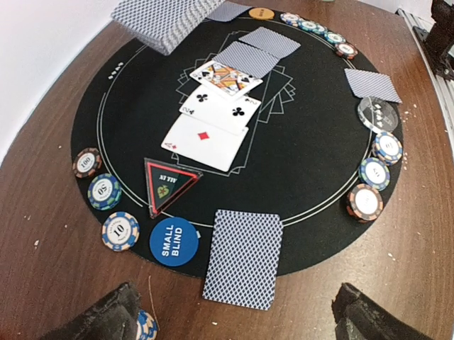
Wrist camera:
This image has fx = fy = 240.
L/R offset to the red-triangle marker seen at (169,180) from the tips? Give it in mm.
70 mm to the left
How far away along the pointing direction is the red-triangle marker seen at (169,180) from the gripper fingertips? Give it in mm.
approx. 157 mm
